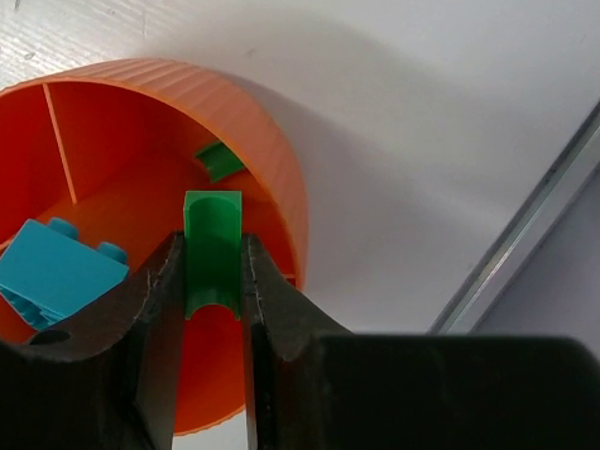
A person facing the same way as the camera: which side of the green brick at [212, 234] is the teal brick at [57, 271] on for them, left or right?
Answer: left
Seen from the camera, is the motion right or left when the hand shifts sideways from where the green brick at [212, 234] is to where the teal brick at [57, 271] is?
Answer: left
